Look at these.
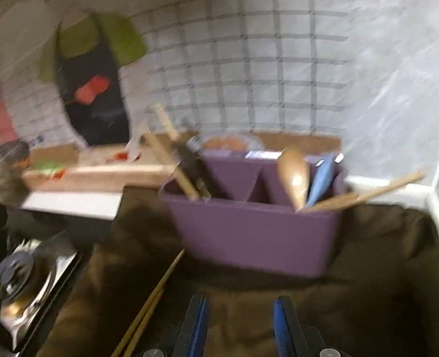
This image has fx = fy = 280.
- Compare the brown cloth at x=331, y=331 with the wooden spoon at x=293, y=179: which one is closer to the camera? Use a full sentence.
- In this photo, of the brown cloth at x=331, y=331 and the wooden spoon at x=293, y=179, the one closer to the camera is the brown cloth.
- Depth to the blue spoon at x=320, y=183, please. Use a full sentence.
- The blue spoon at x=320, y=183 is at a depth of 27.1 centimetres.
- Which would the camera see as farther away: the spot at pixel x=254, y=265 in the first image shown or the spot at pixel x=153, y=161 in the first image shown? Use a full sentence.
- Between the spot at pixel x=254, y=265 in the first image shown and the spot at pixel x=153, y=161 in the first image shown, the object deeper in the scene is the spot at pixel x=153, y=161 in the first image shown.
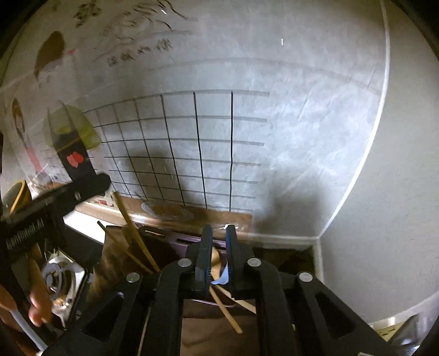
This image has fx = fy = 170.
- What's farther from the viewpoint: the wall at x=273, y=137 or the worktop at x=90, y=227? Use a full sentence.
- As for the wall at x=273, y=137 and the worktop at x=90, y=227, the farther away is the worktop.
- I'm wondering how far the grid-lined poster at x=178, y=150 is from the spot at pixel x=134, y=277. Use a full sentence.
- Measured in 3D, the distance from the spot at pixel x=134, y=277 to the grid-lined poster at x=178, y=150 is 18.1 centimetres.
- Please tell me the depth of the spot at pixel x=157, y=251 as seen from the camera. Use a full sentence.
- From where the picture was taken, the spot at pixel x=157, y=251 is about 26.3 centimetres away.
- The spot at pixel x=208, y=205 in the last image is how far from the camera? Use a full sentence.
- The photo places the spot at pixel x=208, y=205 in the last image at a depth of 28.5 centimetres.
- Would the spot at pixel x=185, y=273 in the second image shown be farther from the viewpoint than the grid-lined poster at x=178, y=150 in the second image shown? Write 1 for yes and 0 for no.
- 0
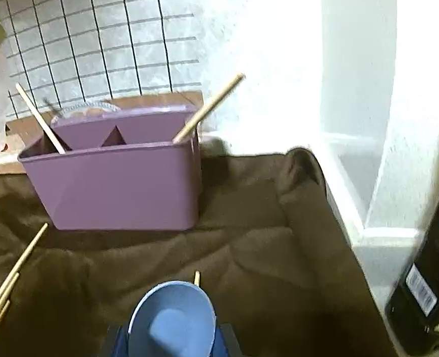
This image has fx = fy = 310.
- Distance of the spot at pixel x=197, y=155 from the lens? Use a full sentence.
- From the lens, the spot at pixel x=197, y=155 is about 34.1 centimetres away.
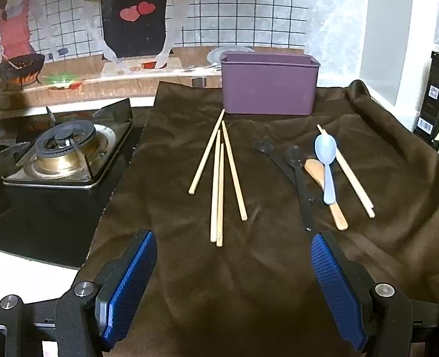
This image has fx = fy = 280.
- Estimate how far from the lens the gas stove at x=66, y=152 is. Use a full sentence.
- Along the camera's viewing axis, the gas stove at x=66, y=152 is 38.3 centimetres out.
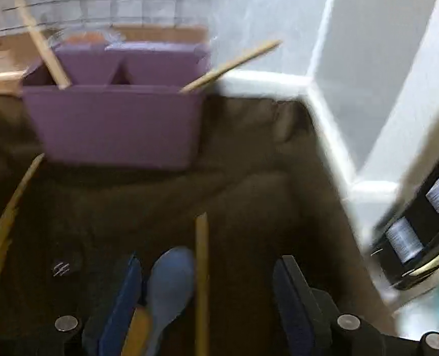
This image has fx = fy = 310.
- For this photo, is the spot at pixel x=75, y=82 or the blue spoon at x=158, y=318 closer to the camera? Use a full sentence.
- Between the blue spoon at x=158, y=318 and the spot at pixel x=75, y=82, the nearer to the camera turns out to be the blue spoon at x=158, y=318.
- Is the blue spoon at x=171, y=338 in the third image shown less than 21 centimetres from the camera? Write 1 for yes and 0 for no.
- 1
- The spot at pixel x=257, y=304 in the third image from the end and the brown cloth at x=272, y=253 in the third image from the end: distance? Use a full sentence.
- The direct distance between the spot at pixel x=257, y=304 in the third image from the end and the brown cloth at x=272, y=253 in the third image from the end works out to 5.7 centimetres.
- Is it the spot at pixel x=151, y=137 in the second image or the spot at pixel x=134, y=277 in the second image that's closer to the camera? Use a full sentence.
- Of the spot at pixel x=151, y=137 in the second image and the spot at pixel x=134, y=277 in the second image, the camera is closer to the spot at pixel x=134, y=277 in the second image.
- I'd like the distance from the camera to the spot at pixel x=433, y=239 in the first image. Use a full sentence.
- Relative to the camera, the spot at pixel x=433, y=239 in the first image sits at a depth of 23.7 centimetres.
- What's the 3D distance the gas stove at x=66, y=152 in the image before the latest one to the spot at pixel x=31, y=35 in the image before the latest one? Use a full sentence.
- The direct distance between the gas stove at x=66, y=152 in the image before the latest one and the spot at pixel x=31, y=35 in the image before the latest one works out to 46.3 centimetres.
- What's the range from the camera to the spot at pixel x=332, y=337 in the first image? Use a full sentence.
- The range from the camera to the spot at pixel x=332, y=337 in the first image is 21.8 centimetres.
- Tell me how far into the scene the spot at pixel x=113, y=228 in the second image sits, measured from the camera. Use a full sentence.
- The estimated depth of the spot at pixel x=113, y=228 in the second image from the camera is 34.8 centimetres.
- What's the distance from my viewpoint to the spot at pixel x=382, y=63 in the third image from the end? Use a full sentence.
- From the lens, the spot at pixel x=382, y=63 in the third image from the end is about 19.8 centimetres away.
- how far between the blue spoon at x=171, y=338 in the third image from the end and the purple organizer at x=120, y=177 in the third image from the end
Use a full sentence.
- The straight-line distance between the blue spoon at x=171, y=338 in the third image from the end and the purple organizer at x=120, y=177 in the third image from the end is 20.6 centimetres.
